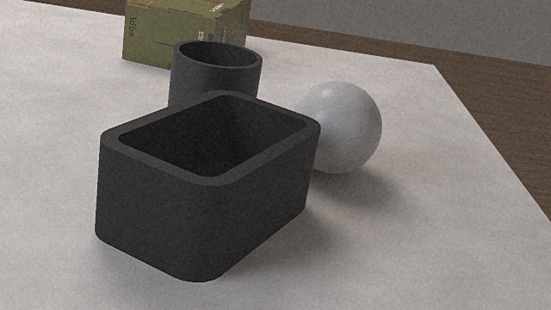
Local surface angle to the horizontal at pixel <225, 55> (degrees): 90
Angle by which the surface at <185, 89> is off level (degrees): 90
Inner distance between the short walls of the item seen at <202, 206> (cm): 11.2
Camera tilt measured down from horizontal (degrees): 24
